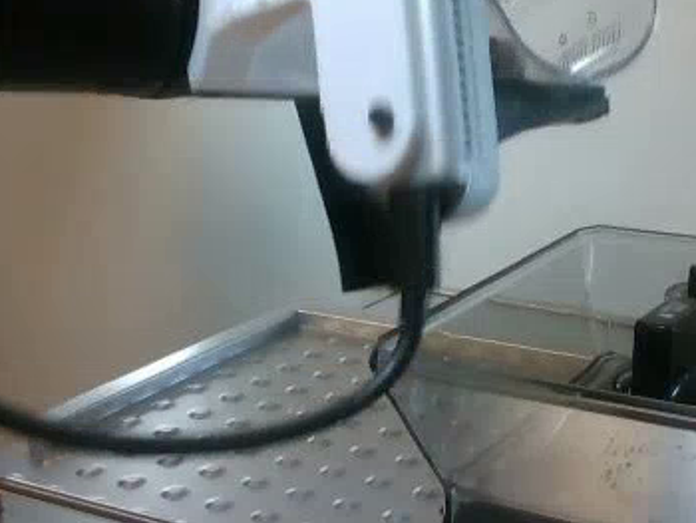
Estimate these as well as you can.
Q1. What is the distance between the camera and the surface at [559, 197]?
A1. 1276 millimetres

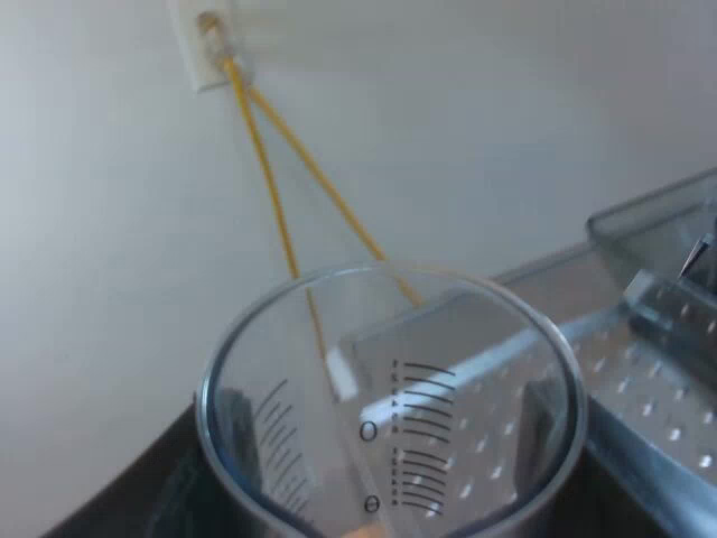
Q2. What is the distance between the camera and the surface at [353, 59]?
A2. 1026 millimetres

